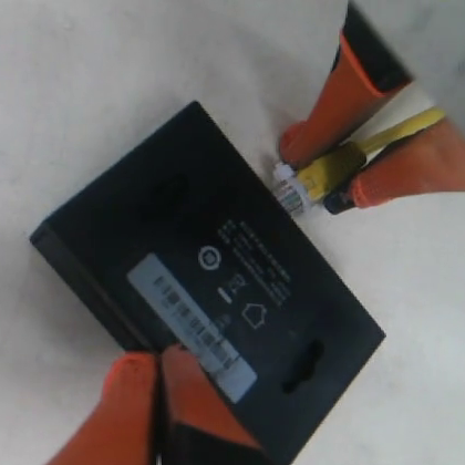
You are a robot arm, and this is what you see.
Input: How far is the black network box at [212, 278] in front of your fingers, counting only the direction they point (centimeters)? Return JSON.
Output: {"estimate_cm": 1.7}
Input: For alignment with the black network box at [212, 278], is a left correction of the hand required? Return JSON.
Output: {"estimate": false}
